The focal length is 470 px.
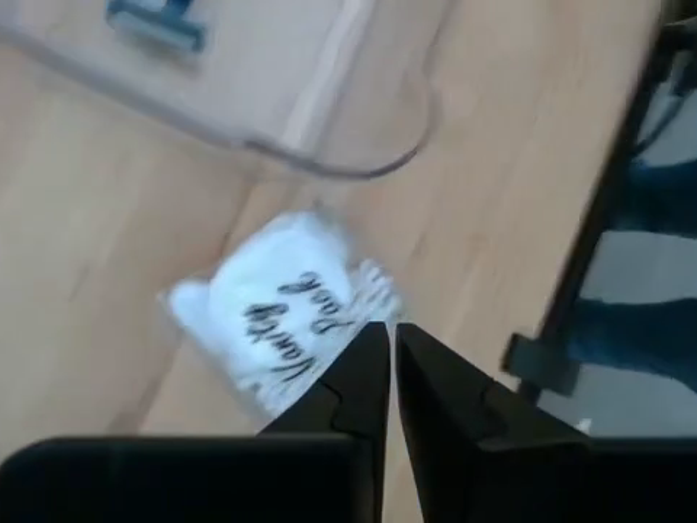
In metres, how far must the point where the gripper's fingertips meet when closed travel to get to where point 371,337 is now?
0.016

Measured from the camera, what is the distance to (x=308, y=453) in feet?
0.115

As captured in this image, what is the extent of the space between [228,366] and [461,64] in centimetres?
21.0

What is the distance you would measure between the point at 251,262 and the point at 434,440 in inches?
6.11

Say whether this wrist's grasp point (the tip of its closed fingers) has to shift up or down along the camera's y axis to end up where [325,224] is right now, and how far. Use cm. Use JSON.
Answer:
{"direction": "up", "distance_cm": 3.8}

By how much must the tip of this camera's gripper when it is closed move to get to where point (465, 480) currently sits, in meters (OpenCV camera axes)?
(0.005, 0.009, -0.048)

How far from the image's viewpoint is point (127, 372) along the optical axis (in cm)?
21.7

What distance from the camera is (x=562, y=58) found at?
298 mm

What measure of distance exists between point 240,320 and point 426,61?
0.174m

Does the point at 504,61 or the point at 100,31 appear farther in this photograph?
the point at 504,61

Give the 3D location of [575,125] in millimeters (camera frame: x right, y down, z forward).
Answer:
(149, -89, 305)

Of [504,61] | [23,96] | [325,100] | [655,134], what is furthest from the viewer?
[655,134]

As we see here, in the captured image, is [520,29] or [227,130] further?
[520,29]

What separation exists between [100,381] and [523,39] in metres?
0.300

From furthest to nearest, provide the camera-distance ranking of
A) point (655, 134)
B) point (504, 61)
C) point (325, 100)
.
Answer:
point (655, 134) → point (504, 61) → point (325, 100)

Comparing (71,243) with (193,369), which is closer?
(71,243)

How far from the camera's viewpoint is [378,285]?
237 millimetres

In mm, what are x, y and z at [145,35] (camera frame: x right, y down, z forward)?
(-92, -102, 213)

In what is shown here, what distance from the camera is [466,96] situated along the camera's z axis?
274 mm

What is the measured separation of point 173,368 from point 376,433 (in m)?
0.187

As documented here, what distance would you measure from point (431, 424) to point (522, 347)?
0.237 metres

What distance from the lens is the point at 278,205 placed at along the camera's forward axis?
0.781ft

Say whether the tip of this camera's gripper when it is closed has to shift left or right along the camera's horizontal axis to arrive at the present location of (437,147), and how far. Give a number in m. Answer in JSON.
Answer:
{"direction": "right", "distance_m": 0.040}

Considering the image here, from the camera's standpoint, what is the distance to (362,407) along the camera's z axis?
0.066 m

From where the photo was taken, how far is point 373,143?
255 mm

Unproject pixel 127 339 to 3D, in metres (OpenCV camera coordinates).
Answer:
(-0.102, 0.036, 0.216)

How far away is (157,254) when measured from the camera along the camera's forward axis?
0.219 m
